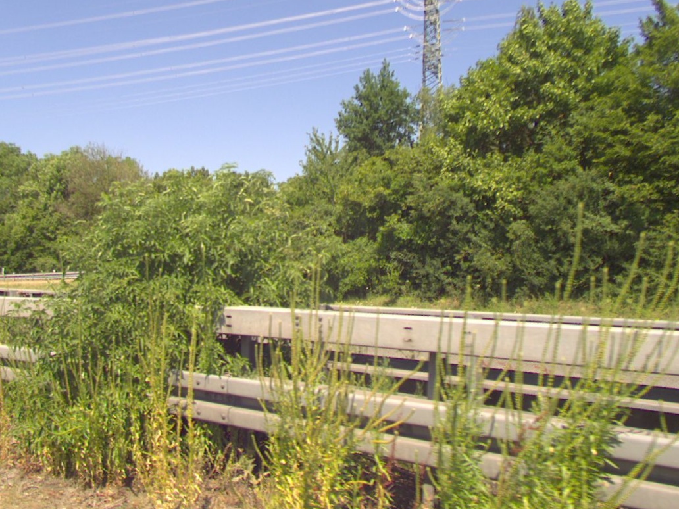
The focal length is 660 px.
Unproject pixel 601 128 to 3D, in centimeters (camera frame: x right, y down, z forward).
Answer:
(952, -454, 2575)

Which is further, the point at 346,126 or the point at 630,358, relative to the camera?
the point at 346,126

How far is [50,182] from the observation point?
70547 mm

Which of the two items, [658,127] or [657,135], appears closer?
[657,135]

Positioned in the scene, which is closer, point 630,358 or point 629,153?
point 630,358

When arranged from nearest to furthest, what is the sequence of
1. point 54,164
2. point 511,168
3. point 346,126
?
point 511,168
point 346,126
point 54,164

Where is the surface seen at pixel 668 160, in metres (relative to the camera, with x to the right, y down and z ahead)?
(10.92, -3.09, 23.75)

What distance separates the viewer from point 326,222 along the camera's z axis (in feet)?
15.9

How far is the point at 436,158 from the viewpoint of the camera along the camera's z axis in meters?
29.3

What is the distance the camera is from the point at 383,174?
99.2 ft

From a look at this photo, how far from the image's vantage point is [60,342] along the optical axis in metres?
7.97

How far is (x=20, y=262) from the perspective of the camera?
234 feet

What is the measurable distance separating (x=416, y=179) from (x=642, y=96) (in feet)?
29.2

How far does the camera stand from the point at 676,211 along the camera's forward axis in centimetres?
2438

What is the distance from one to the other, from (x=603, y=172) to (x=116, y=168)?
174 feet

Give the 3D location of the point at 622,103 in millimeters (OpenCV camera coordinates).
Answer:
(10220, -5391, 25624)

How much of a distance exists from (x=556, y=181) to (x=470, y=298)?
24.8 m

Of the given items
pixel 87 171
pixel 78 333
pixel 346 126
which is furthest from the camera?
pixel 87 171

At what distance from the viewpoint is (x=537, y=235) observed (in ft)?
86.5

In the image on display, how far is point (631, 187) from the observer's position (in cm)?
2452

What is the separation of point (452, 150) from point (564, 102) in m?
4.67

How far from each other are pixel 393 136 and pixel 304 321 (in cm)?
5604

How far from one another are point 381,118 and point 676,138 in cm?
2946
